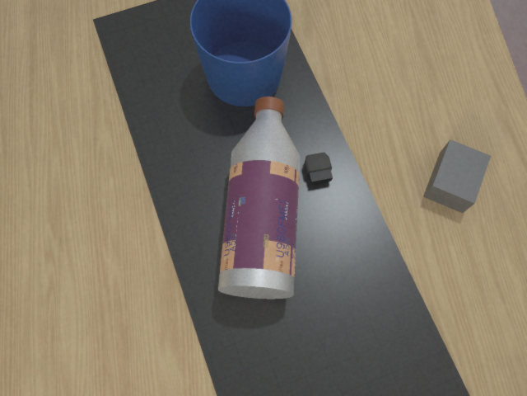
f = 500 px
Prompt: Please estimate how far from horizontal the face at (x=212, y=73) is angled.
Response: 85 degrees.

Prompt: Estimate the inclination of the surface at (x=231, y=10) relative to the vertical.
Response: 4 degrees.

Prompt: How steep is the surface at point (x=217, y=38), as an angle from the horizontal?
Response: 85 degrees.

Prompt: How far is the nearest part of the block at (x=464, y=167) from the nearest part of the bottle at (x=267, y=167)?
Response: 5.2 inches.

